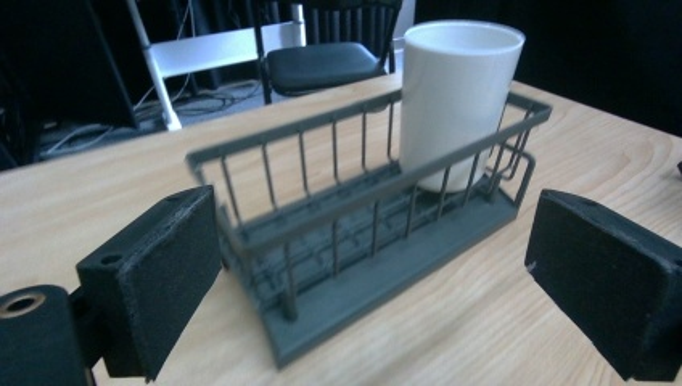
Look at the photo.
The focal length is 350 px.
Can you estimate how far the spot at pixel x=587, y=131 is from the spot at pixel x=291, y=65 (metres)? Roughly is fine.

0.94

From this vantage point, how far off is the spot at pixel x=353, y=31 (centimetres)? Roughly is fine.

231

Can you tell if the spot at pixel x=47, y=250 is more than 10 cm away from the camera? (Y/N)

Y

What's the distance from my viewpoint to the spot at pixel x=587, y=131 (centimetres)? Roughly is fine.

42

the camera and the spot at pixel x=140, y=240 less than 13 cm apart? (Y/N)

Y

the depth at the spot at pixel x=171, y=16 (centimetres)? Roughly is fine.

178

